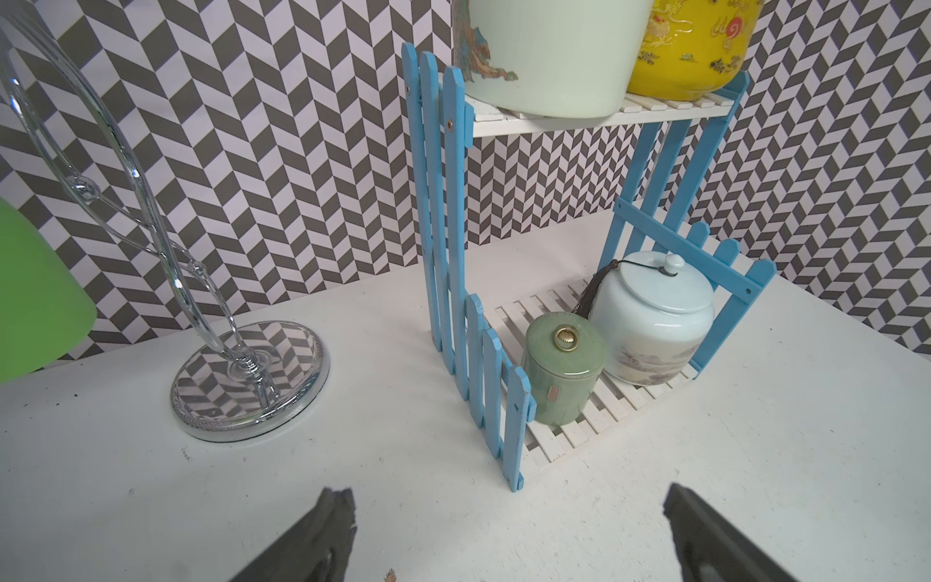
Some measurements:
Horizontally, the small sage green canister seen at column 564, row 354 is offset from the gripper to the right.
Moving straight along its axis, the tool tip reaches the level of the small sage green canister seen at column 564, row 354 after 20.3 cm.
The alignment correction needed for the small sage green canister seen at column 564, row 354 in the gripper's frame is 6.8 cm to the right and 8.9 cm down.
